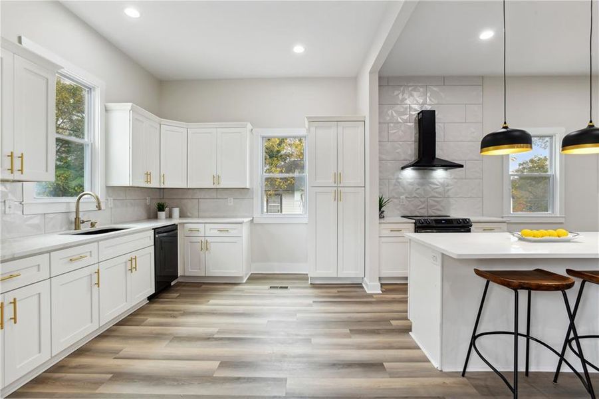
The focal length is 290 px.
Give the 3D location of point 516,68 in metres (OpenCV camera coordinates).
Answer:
(3.25, -1.95, 4.31)

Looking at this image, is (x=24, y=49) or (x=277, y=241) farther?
(x=277, y=241)

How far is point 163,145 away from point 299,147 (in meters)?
2.03

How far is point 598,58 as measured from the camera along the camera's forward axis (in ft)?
13.0

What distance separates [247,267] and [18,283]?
278 cm

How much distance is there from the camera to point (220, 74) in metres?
4.43

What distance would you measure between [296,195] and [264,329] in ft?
7.91

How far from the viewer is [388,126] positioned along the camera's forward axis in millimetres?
4559

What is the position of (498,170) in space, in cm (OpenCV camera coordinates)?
(315, -46, 455)

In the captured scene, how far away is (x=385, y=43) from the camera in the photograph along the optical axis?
2.98m

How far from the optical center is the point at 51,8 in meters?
2.69

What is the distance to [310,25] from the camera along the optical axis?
3184 mm

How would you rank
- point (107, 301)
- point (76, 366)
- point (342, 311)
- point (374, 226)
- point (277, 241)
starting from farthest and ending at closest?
1. point (277, 241)
2. point (374, 226)
3. point (342, 311)
4. point (107, 301)
5. point (76, 366)

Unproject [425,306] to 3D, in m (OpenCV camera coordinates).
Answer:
(0.98, 0.83, 2.24)

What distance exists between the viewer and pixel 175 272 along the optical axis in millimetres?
3926

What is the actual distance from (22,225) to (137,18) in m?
2.29

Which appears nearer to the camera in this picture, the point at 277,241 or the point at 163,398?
the point at 163,398

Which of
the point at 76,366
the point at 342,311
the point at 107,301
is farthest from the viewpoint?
the point at 342,311

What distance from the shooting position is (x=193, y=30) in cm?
327

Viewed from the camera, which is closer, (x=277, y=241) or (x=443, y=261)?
(x=443, y=261)

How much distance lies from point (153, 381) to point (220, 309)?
1214 millimetres

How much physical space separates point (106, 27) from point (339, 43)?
2657 mm

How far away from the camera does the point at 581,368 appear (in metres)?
2.02
